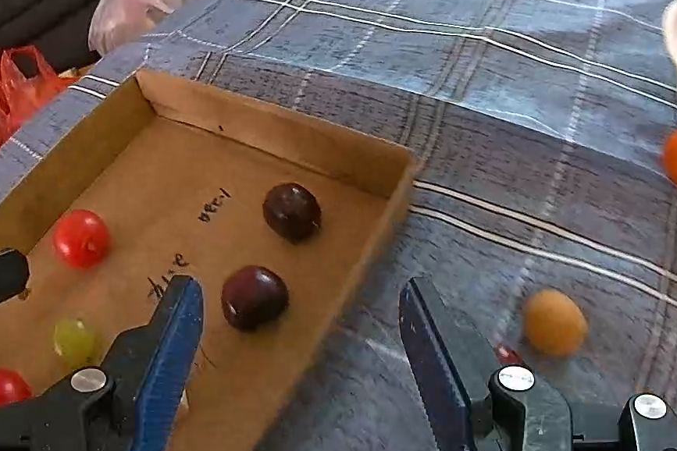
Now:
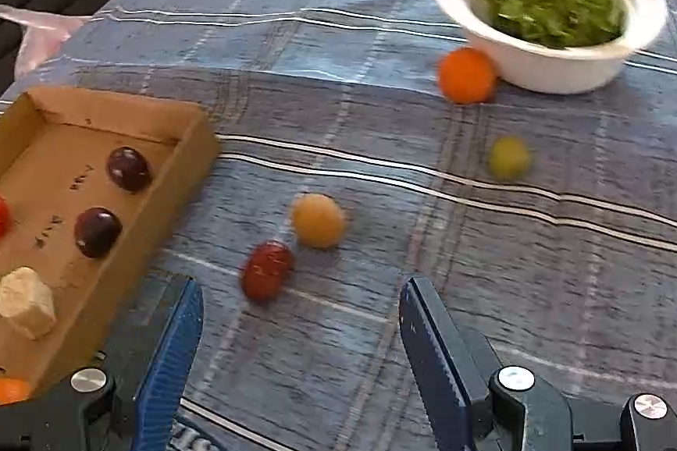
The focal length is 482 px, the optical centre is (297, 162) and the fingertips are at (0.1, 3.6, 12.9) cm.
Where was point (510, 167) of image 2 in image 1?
out of view
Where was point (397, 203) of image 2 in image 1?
[631, 307]
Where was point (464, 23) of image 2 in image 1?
out of view
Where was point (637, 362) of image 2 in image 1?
out of view
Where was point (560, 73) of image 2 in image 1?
out of view
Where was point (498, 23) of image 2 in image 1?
out of view
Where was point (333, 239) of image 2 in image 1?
[570, 347]
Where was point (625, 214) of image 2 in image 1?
out of view
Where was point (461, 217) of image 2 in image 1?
out of view
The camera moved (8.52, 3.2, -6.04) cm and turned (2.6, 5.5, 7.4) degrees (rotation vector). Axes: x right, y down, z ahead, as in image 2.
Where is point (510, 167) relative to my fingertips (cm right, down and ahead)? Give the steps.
Same point in image 1: out of view, so can't triangulate
Depth by eye ≈ 22.6 cm
Right of the camera ≈ 10.7 cm
Down from the camera ≈ 0.2 cm
Offset = (right, down, depth) - fingertips = (10.7, 0.2, 22.6) - (0.1, 3.6, 12.9) = (10.6, -3.4, 9.7) cm
If I closed now, would that point be between the fingertips? no
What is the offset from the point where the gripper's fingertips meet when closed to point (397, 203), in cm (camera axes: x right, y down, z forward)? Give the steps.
Same point in image 1: (631, 307)
Lens distortion: too large to triangulate
Depth by eye ≈ 23.9 cm
Right of the camera = (x - centre x) × depth / focal length = (397 - 297) × 23.9 / 482 = 5.0 cm
Down from the camera = (y - centre y) × depth / focal length = (203 - 162) × 23.9 / 482 = 2.0 cm
Offset = (right, down, depth) - fingertips = (5.0, 2.0, 23.9) - (0.1, 3.6, 12.9) = (4.9, -1.6, 11.0) cm
If I closed now, would that point be between the fingertips? no
